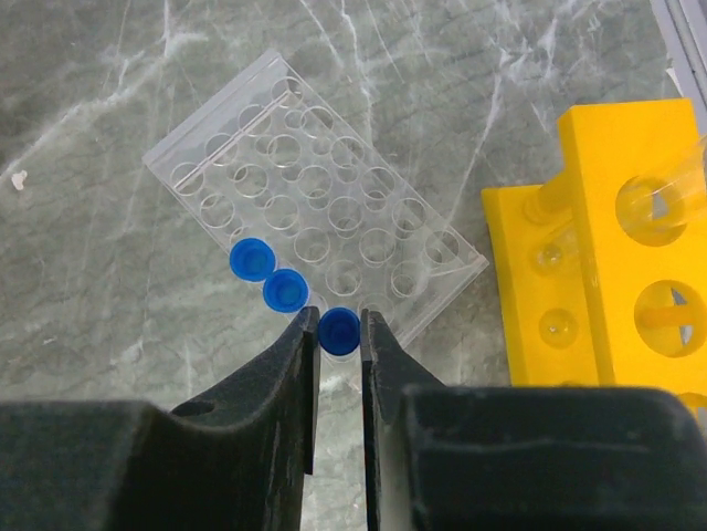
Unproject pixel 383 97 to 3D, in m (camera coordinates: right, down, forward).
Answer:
(0.016, -0.085, 0.243)

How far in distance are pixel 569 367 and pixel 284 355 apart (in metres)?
0.15

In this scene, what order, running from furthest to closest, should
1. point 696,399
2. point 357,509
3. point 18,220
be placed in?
1. point 18,220
2. point 357,509
3. point 696,399

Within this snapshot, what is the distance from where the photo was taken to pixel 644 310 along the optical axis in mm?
143

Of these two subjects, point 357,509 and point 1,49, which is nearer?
point 357,509

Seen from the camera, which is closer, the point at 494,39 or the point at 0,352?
the point at 0,352

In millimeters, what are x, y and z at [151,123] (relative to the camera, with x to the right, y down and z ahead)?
(-101, -71, 241)

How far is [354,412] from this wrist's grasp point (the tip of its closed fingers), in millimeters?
84

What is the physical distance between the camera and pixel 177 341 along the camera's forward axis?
223 millimetres

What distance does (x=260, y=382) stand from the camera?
0.296ft

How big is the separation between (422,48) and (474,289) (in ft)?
0.42

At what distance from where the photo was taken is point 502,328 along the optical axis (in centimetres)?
22.4

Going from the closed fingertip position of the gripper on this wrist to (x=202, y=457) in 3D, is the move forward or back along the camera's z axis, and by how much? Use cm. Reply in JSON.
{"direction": "back", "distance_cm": 10.3}

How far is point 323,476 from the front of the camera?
0.21 m

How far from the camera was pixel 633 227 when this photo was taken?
0.14 meters

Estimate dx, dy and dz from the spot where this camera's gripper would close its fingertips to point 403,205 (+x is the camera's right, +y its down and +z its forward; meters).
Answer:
(0.027, -0.047, 0.083)

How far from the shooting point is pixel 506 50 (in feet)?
0.81

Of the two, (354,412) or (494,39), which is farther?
(494,39)

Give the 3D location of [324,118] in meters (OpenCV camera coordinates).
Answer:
(-0.015, -0.074, 0.241)

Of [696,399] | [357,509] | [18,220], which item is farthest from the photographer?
[18,220]

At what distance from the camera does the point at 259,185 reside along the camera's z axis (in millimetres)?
235

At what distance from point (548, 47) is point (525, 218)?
10.0 cm

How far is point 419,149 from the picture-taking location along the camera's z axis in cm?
23.8

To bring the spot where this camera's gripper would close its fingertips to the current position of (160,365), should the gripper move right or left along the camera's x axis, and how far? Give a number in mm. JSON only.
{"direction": "left", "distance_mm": 86}

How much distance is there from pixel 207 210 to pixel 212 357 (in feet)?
0.23

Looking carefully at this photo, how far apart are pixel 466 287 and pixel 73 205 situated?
0.638 feet

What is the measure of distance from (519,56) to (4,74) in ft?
0.87
